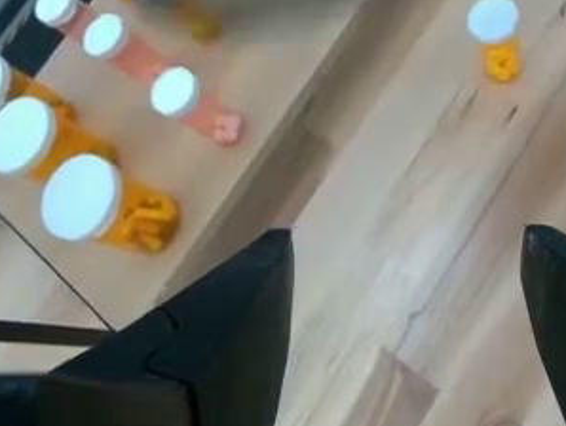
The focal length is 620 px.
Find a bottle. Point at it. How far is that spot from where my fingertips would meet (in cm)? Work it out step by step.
Where the fingertips would meet: pixel (406, 256), depth ≈ 11.0 cm
Bottle: pixel (105, 210), depth ≈ 30.8 cm
Ahead = object depth - fingertip depth = 30.8 - 11.0 = 19.8 cm
Right of the fingertips ≈ -13.3 cm
Down from the fingertips ≈ 1.2 cm
Distance = sqrt(ahead^2 + right^2 + down^2) = sqrt(19.8^2 + (-13.3)^2 + 1.2^2) = 23.9 cm
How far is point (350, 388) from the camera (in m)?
0.354
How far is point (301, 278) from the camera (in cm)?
38.5
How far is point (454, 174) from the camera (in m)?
0.376
